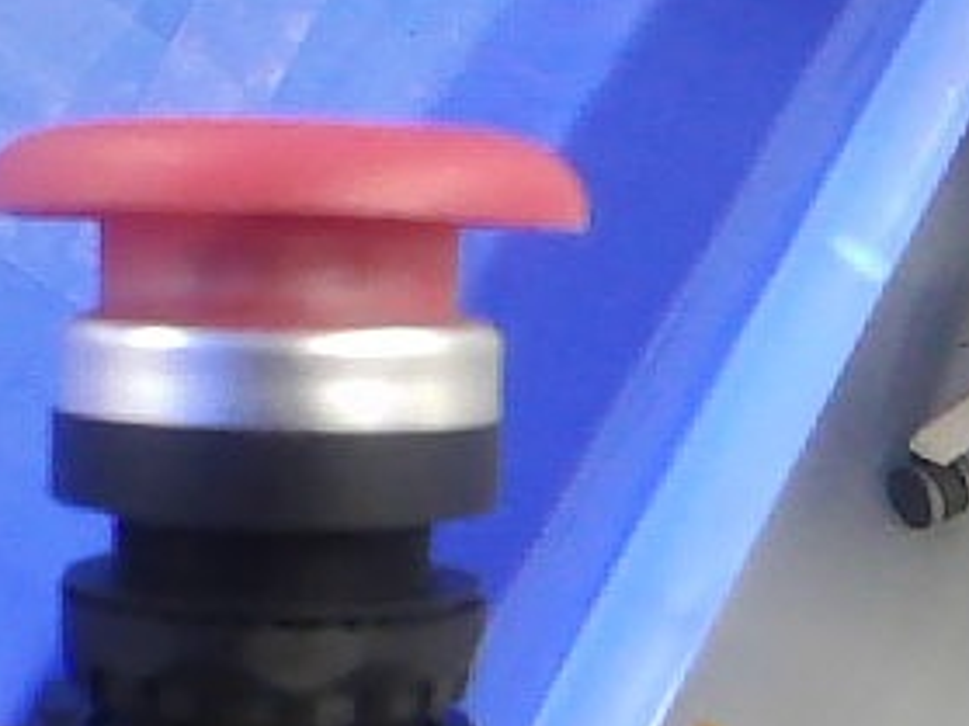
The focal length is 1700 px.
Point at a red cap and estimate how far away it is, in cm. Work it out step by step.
Location: (248, 224)
Edges: (102, 224), (585, 224)
Size in the image = 585 − 102 = 483 px
True size ≈ 3.0 cm
Depth = focal length × true size / size in the image = 1700 × 3.0 / 483 = 10.6 cm
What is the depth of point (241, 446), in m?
0.103
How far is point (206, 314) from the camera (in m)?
0.103
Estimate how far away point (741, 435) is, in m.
0.243
